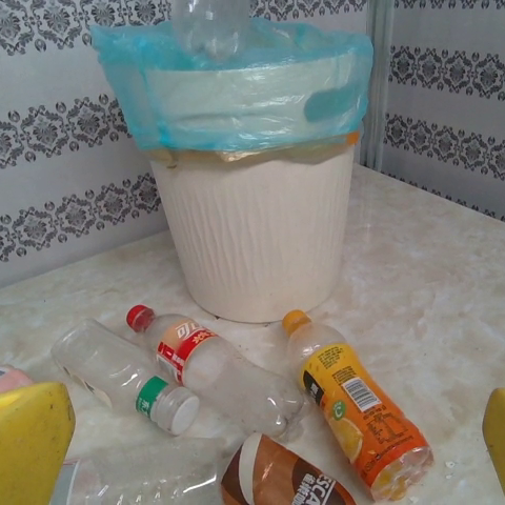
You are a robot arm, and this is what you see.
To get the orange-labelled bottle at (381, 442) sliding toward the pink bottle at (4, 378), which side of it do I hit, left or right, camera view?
right
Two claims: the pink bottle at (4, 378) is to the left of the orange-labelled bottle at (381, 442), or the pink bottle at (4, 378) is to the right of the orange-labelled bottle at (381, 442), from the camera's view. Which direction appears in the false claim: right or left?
right
